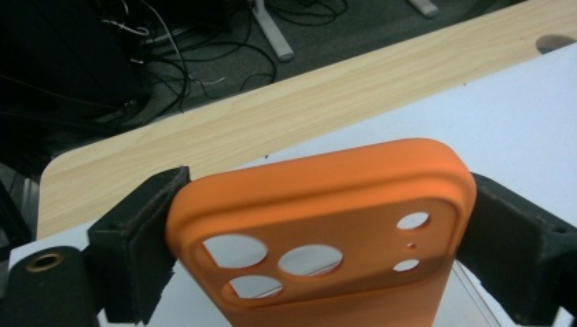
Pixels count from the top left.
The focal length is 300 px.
**Question:** What's the camera's distance to point (335, 124) (cm)? Roughly is fine.
**Answer:** The z-distance from the camera to point (335, 124) is 29 centimeters.

**Question:** I need the actual distance from point (335, 124) to point (59, 15), not the on-screen one. Answer in cm. Roughly is fine.
**Answer:** The Euclidean distance from point (335, 124) to point (59, 15) measures 103 centimeters.

**Question:** What's the front-to-back distance from point (59, 15) to point (252, 30), relative to the camera (cm)? Roughly is fine.
**Answer:** Subtracting the depth of point (59, 15) from that of point (252, 30) gives 59 centimeters.

